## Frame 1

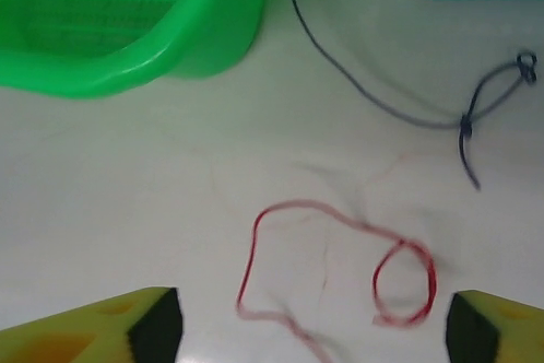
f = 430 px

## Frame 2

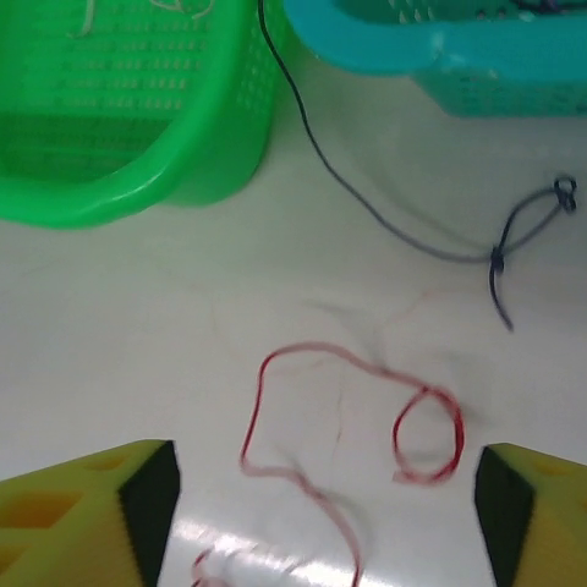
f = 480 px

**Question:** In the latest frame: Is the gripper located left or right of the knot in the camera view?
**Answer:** Left

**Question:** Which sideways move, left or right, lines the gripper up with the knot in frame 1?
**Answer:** Right

